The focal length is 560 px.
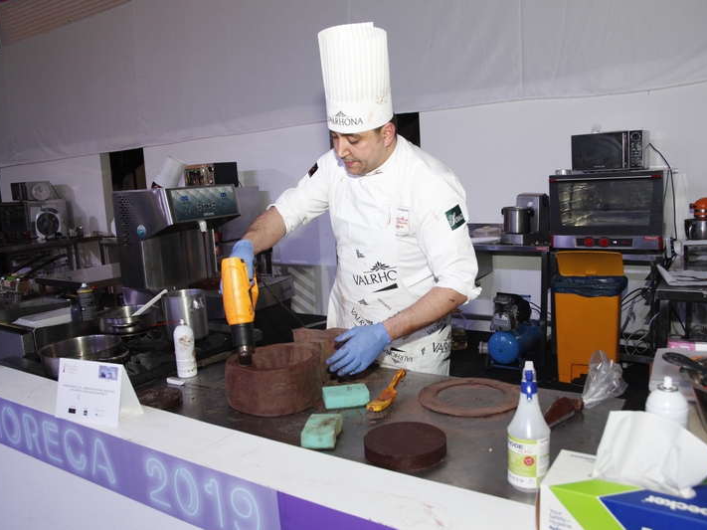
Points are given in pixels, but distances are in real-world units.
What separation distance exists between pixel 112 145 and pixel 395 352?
19.1ft

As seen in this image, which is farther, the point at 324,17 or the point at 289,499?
the point at 324,17

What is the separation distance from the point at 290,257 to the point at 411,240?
3858mm

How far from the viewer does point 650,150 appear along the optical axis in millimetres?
3855

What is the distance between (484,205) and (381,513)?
3.84m

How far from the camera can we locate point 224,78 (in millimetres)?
5680

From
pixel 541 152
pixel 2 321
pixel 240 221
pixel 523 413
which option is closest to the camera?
pixel 523 413

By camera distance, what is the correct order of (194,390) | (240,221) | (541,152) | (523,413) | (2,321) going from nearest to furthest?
(523,413), (194,390), (2,321), (541,152), (240,221)

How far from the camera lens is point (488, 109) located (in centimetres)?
440

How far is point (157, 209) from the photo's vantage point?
2764 millimetres

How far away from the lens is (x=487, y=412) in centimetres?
136

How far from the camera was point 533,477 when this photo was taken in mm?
1031

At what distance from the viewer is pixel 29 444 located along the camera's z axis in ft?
5.44

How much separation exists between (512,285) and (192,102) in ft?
12.5

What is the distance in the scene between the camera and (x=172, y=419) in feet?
4.78

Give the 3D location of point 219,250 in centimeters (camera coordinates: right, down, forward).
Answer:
(-109, -12, 460)

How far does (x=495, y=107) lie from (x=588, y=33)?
82cm

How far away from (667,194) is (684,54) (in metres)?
0.91

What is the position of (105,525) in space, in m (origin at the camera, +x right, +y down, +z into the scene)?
(-0.65, 0.69, 1.51)

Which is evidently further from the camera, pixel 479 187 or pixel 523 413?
pixel 479 187

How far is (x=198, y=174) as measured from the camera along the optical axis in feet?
16.7

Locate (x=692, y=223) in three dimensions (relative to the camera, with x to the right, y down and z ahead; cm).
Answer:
(206, -25, 338)

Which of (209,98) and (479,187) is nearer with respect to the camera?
(479,187)
